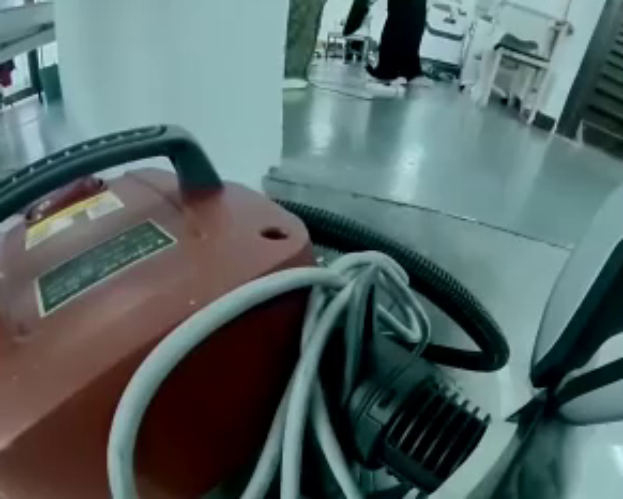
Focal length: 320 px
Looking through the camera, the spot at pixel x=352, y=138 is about eighty-two centimetres away.
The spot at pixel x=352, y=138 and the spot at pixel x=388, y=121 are twenty-eight centimetres apart.
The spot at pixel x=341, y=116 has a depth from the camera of one hundred two centimetres.
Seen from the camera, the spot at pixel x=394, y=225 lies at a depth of forty-seven centimetres.
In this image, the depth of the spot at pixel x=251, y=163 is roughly fifty-six centimetres.
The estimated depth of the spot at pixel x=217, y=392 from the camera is eleven centimetres.
